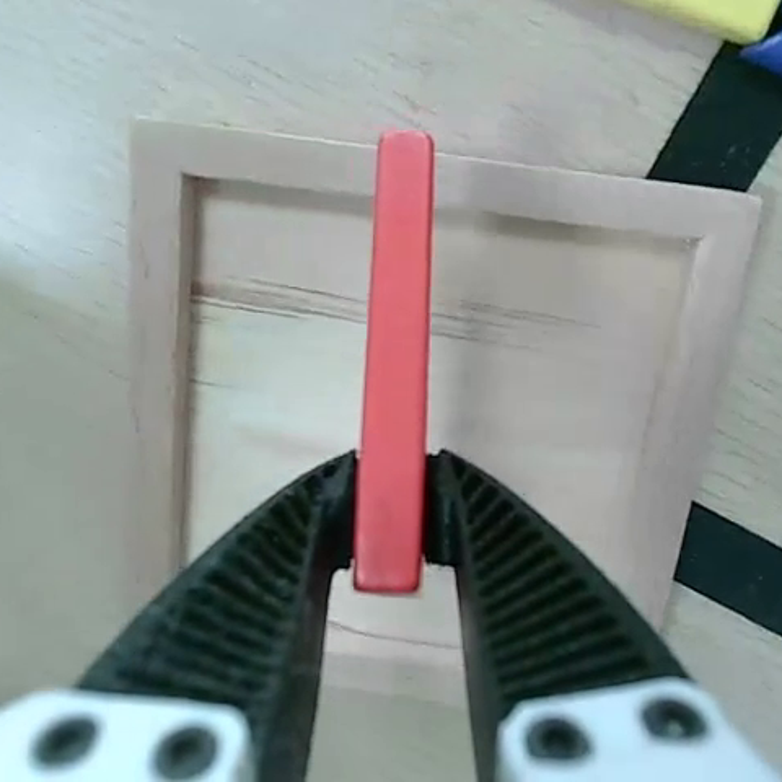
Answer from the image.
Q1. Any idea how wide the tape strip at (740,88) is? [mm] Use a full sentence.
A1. The true width of the tape strip at (740,88) is 18mm.

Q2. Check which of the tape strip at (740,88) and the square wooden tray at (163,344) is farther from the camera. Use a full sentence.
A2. Depth comparison of the tape strip at (740,88) and the square wooden tray at (163,344): the farther is the square wooden tray.

